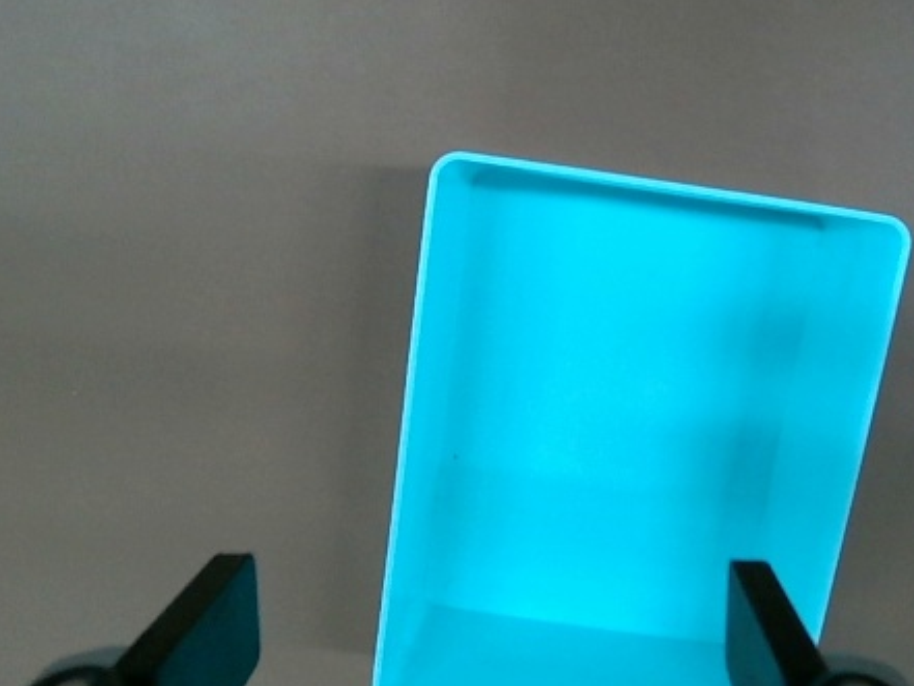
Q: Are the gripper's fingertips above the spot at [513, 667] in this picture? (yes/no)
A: Yes.
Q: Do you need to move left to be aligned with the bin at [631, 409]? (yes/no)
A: no
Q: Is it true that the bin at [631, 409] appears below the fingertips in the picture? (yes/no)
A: No.
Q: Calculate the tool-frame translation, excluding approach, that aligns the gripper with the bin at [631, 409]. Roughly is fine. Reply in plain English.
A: To center the bin at [631, 409] on the tool axis, the gripper moves 6 cm to the right and 6 cm down.
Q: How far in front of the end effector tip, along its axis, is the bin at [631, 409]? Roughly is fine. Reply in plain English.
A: The fingertips would draw level with the bin at [631, 409] after a forward move of 33 cm.
